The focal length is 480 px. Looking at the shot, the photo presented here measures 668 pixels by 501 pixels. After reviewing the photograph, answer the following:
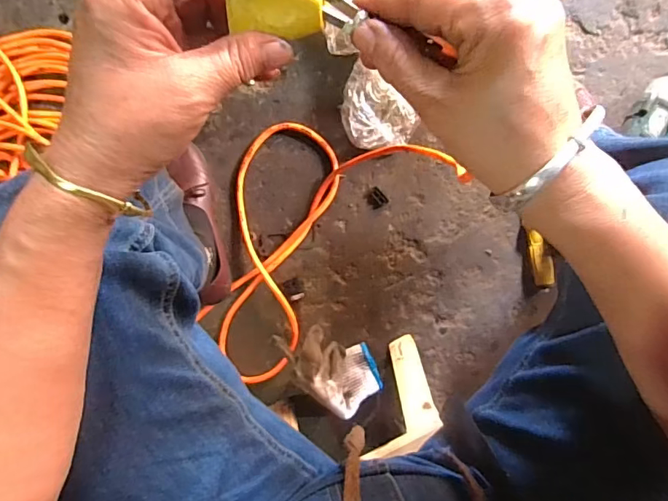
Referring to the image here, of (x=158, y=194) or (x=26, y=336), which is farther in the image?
(x=158, y=194)

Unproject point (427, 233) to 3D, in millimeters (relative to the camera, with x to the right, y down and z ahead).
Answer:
(143, -26, 724)

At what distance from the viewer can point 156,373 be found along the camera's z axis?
1.079 ft

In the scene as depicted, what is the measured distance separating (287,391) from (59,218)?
557 mm

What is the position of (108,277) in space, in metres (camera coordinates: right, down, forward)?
(-0.136, 0.016, 0.302)

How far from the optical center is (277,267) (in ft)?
2.397

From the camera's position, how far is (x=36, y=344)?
23.6 cm

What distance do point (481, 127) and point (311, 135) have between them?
0.540 meters

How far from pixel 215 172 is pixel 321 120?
0.579 ft

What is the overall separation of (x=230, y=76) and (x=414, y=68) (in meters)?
0.086

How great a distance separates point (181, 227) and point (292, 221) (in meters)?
0.183

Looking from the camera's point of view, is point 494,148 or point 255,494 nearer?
point 494,148

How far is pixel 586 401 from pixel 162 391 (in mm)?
295

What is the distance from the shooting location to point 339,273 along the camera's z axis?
73.8 centimetres

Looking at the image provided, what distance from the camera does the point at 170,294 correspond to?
1.156ft

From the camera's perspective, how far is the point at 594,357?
329 millimetres

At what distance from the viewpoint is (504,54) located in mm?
188

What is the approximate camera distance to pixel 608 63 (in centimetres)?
68.2

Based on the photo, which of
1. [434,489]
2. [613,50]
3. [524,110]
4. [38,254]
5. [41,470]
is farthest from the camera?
[613,50]

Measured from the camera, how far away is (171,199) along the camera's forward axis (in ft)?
1.913

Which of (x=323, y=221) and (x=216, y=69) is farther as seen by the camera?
(x=323, y=221)

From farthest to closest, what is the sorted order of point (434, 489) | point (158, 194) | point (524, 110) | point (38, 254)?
point (158, 194)
point (434, 489)
point (38, 254)
point (524, 110)

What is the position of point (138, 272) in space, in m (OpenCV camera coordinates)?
(-0.126, 0.015, 0.323)
